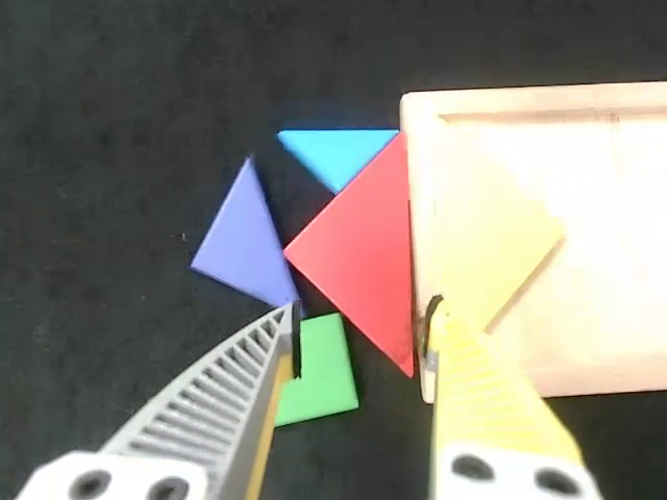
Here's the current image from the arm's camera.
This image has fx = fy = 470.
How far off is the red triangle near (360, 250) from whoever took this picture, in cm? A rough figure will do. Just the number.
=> 18
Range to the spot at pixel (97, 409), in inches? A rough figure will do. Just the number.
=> 7
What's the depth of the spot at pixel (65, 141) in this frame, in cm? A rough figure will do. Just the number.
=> 19
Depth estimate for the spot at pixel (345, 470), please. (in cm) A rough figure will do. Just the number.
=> 18
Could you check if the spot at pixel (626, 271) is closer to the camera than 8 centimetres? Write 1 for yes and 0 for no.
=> 0
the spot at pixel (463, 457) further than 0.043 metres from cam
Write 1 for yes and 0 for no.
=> 1
